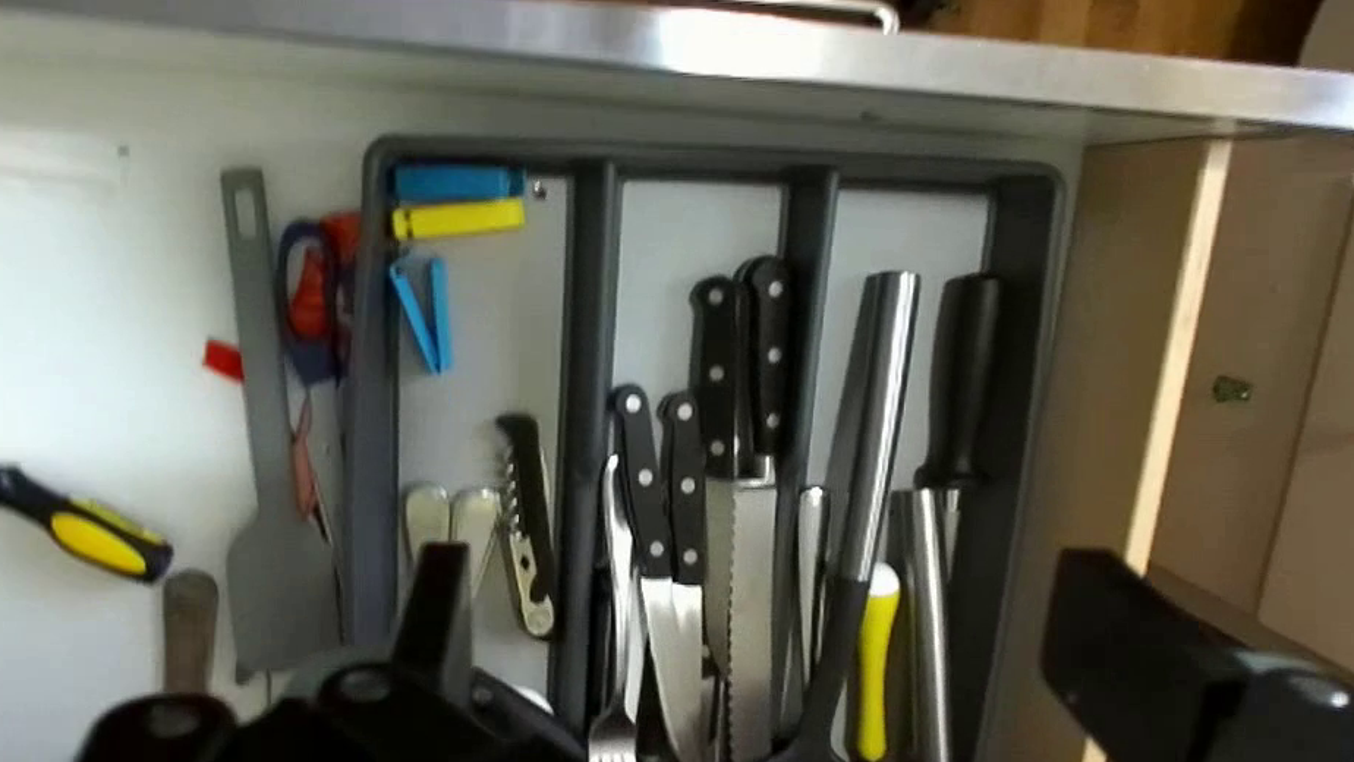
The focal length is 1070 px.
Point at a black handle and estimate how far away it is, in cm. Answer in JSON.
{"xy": [969, 317], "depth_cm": 54.2}
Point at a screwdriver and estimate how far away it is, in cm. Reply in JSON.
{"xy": [82, 525], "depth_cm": 52.8}
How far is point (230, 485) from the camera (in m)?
0.552
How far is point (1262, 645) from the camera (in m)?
1.078
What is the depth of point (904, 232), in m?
0.542
